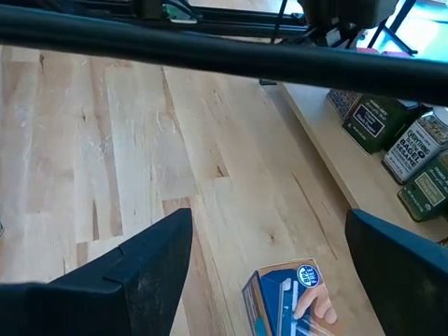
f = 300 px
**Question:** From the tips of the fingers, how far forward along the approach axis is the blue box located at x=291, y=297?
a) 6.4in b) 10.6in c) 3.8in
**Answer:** c)

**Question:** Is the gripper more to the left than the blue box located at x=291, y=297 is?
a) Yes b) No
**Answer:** a)

